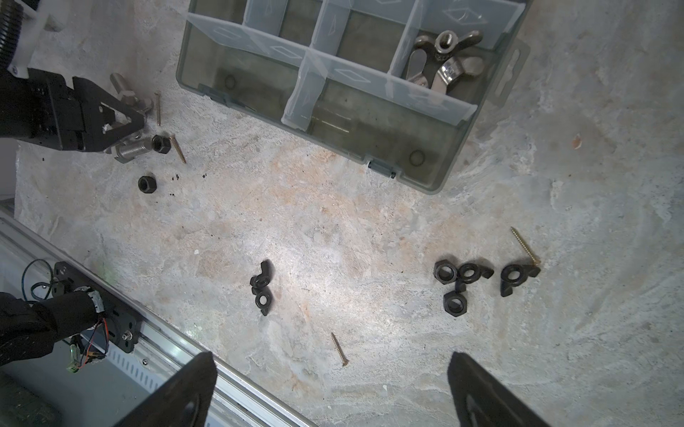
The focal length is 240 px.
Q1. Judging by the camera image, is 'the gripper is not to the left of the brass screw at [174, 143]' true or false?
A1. true

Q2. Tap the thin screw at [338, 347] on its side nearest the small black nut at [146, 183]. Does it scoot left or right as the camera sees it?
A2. right

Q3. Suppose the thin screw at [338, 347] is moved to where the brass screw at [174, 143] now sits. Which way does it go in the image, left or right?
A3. left

